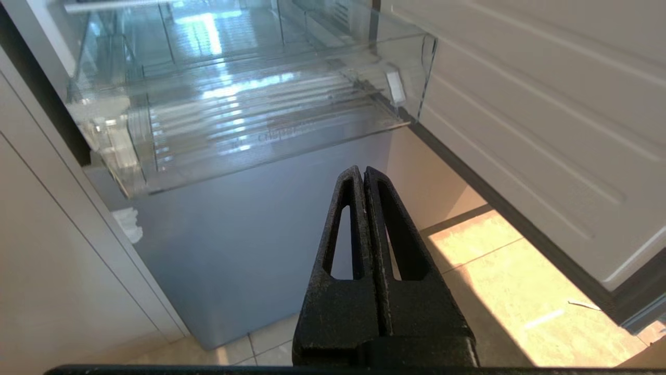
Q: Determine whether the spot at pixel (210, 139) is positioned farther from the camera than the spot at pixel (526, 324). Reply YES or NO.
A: NO
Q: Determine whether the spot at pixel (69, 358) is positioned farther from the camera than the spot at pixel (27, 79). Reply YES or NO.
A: YES
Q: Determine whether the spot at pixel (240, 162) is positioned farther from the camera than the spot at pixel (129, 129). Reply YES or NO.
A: YES
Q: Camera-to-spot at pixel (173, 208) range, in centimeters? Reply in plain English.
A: I'd say 68.6 cm.
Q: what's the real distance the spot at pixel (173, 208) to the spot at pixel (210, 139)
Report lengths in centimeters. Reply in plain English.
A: roughly 31.8 cm
